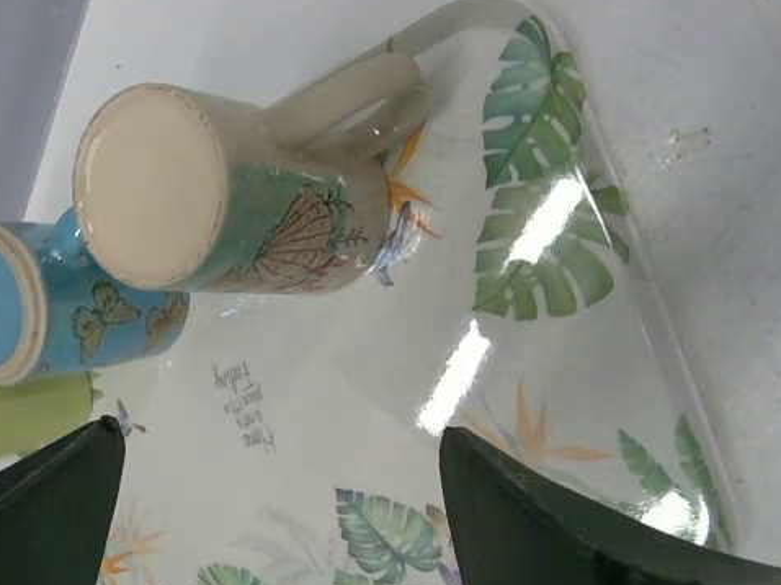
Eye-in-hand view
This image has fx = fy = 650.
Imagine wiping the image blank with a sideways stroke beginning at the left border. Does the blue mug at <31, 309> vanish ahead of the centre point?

yes

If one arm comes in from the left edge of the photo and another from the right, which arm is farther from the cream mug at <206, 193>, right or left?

right

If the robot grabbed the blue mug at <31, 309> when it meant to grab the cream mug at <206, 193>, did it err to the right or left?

left

